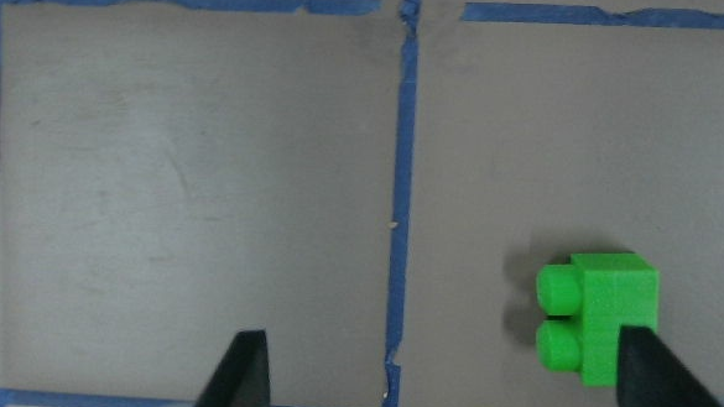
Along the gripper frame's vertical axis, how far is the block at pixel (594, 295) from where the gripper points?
Down 3.6 centimetres
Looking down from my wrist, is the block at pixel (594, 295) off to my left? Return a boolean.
False
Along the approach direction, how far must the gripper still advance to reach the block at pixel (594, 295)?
12.9 centimetres
